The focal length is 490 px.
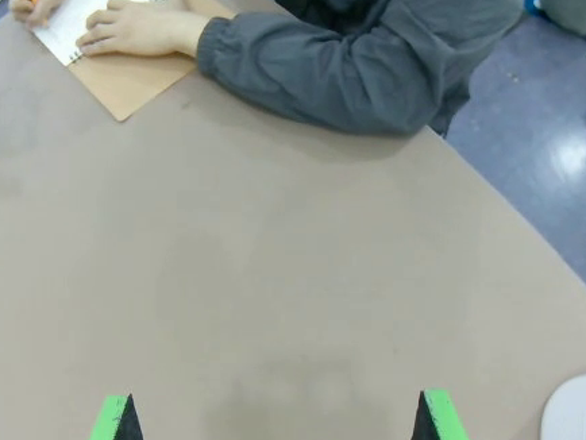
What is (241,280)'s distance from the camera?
18.58 inches

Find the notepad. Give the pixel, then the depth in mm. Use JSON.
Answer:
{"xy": [76, 26], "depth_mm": 606}

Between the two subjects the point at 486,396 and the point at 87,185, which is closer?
the point at 486,396

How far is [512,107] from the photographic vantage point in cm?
161.7

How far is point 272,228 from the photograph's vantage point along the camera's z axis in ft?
1.61

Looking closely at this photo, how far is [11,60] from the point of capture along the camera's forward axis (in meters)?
0.59

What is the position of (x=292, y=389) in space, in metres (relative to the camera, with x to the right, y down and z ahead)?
(0.000, 0.155, 0.433)

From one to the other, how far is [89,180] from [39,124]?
11.9 centimetres

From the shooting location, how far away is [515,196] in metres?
1.48

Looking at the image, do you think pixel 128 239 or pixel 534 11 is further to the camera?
pixel 534 11

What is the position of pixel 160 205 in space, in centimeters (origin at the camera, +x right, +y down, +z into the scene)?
(-13.9, -1.6, 50.3)

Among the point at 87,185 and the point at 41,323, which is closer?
the point at 41,323

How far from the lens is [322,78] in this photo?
0.48m

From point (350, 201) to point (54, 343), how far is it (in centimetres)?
33.8

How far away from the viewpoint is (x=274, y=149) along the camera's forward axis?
1.728 feet

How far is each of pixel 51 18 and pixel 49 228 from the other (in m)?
0.34

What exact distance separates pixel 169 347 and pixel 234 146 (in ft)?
0.73

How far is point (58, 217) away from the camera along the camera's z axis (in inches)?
19.62
